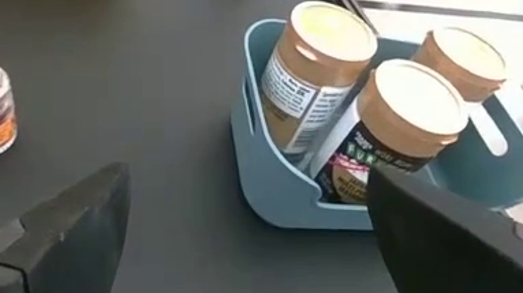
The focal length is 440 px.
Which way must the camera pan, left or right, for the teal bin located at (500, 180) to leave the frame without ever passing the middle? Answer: left
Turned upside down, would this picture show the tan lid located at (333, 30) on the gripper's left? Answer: yes
